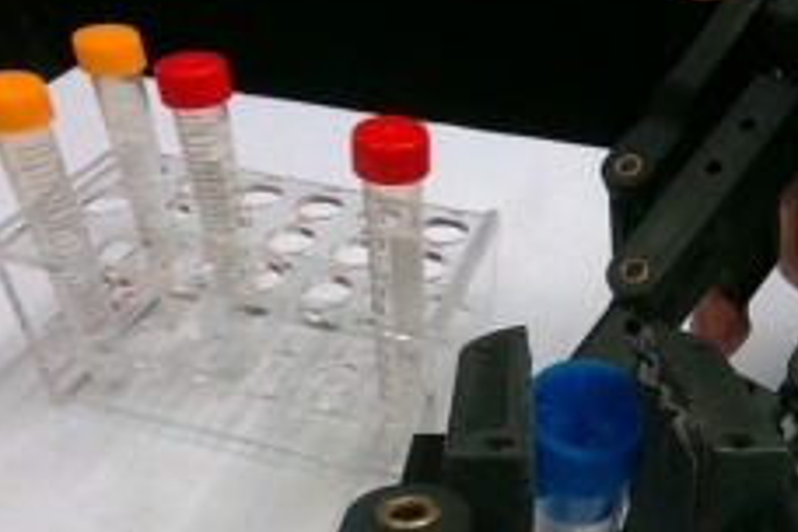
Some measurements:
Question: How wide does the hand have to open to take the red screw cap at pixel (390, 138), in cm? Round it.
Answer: Roughly 2cm.

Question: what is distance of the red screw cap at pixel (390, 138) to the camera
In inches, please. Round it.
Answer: About 8in.

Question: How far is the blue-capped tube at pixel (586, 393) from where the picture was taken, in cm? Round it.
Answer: That's 10cm.

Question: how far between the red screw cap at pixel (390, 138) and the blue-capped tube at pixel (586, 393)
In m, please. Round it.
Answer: Estimated: 0.13m.

